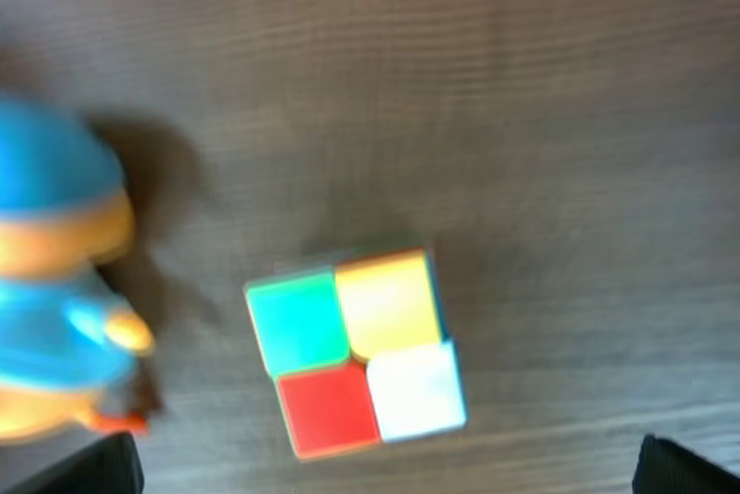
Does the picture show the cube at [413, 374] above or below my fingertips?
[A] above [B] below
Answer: A
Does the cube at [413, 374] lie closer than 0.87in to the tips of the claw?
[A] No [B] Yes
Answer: A
